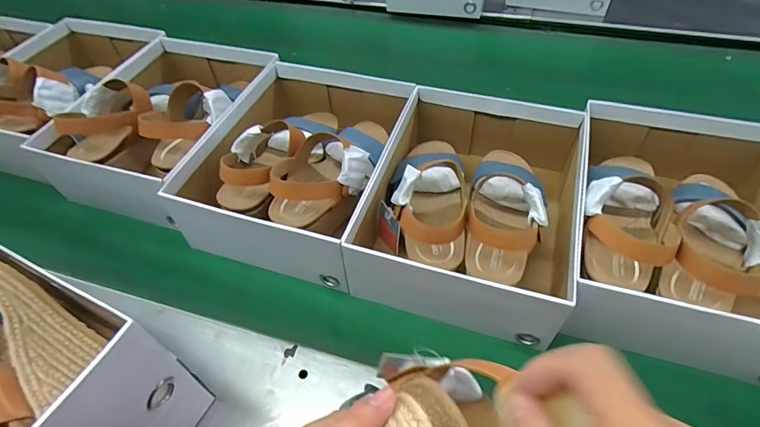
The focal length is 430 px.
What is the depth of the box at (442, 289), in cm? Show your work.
Edges: (343, 239), (575, 307)
Actual size ≈ 30.7 cm
Apparent size = sqrt((575 - 343)^2 + (307 - 239)^2) = 242 px
Depth = focal length * actual size / apparent size = 430 * 30.7 / 242 = 54.5 cm
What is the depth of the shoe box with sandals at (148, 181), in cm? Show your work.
Edges: (23, 147), (276, 56)
Actual size ≈ 42.3 cm
Apparent size = sqrt((276 - 23)^2 + (147 - 56)^2) = 269 px
Depth = focal length * actual size / apparent size = 430 * 42.3 / 269 = 67.6 cm
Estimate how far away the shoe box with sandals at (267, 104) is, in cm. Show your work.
Edges: (311, 66), (246, 264)
Actual size ≈ 29.2 cm
Apparent size = sqrt((311 - 246)^2 + (264 - 66)^2) = 208 px
Depth = focal length * actual size / apparent size = 430 * 29.2 / 208 = 60.4 cm
